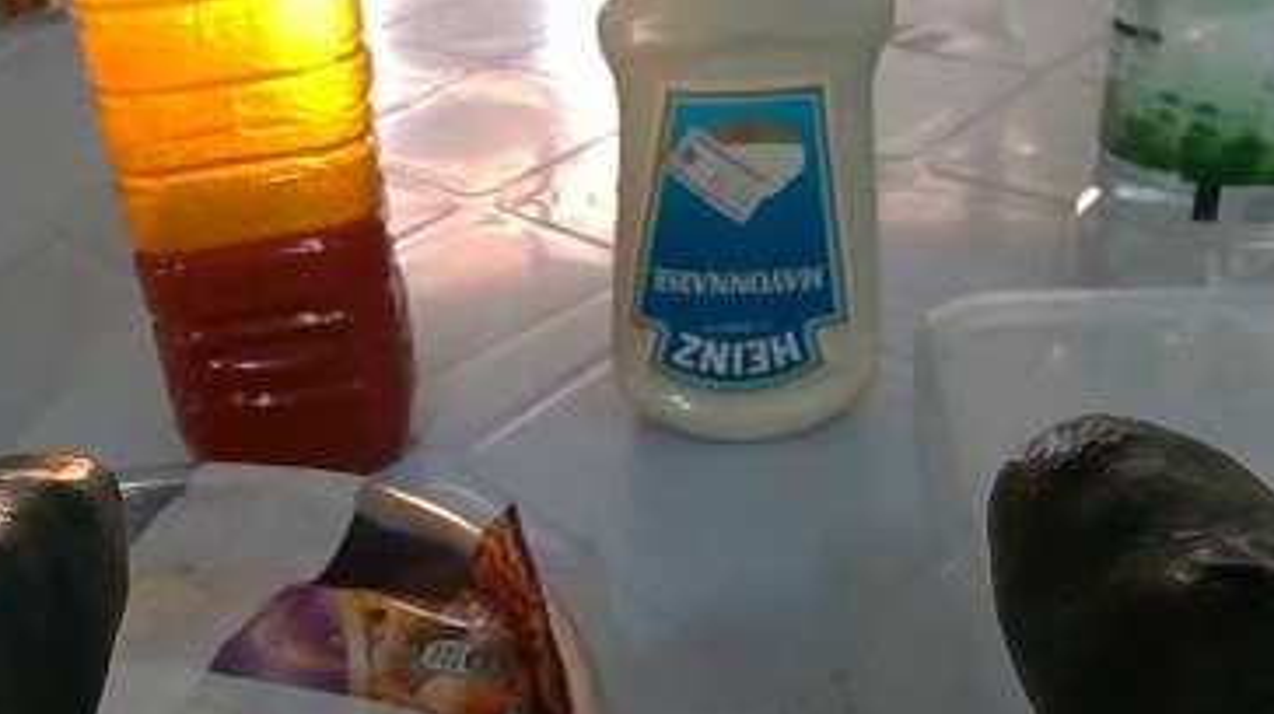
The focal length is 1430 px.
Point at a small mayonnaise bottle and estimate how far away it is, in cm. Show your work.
Position in the image: (750, 96)
Opposite edges: (617, 94), (873, 94)
Apparent size = 873 - 617 = 256 px
True size ≈ 5.3 cm
Distance = focal length · true size / apparent size = 1430 · 5.3 / 256 = 29.6 cm
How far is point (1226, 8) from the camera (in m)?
0.28
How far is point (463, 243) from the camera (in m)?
0.46
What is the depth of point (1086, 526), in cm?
8.8
